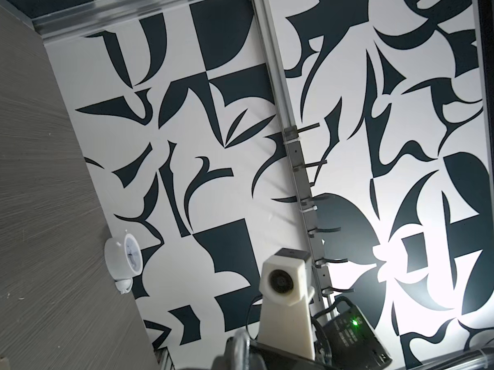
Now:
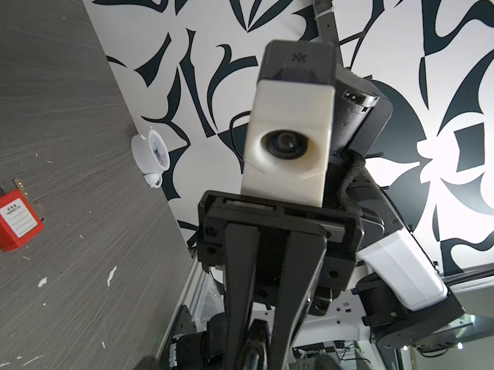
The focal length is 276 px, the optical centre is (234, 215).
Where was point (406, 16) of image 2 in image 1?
[356, 147]
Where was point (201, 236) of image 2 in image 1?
moved
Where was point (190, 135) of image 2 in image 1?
[165, 235]
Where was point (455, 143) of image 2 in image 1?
[403, 248]
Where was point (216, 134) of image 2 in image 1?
[191, 234]
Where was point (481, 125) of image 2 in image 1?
[421, 234]
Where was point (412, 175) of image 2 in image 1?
[371, 275]
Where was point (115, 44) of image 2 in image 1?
[95, 147]
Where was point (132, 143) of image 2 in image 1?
[105, 249]
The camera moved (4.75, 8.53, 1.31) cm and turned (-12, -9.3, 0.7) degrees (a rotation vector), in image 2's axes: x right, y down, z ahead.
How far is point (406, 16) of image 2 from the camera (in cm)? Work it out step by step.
In image 1: (356, 147)
Lens distortion: small, but non-square pixels can throw off triangulation
Estimated depth ≈ 55.1 cm
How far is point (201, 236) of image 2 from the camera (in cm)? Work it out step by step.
In image 1: it moved, so can't triangulate
Estimated depth ≈ 17.9 cm
